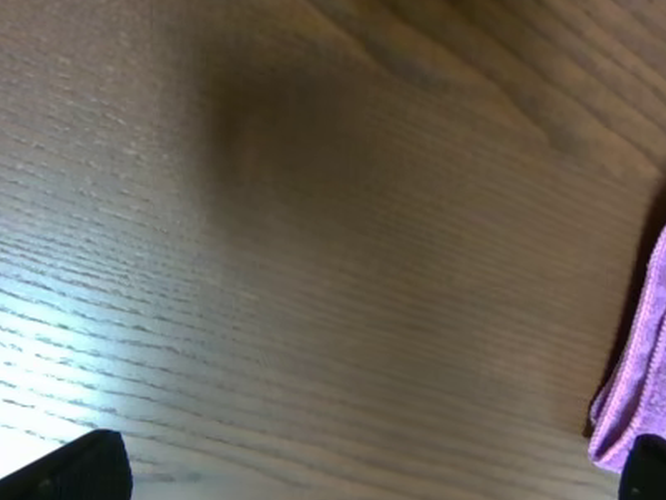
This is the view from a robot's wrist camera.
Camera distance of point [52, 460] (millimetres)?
80 mm.
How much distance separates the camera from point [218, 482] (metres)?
0.227 m.
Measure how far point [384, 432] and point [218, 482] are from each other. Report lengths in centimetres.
7.5 cm.
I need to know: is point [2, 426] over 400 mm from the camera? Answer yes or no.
No.
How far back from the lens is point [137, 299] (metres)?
0.207 m.
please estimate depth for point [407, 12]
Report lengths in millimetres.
214 mm.
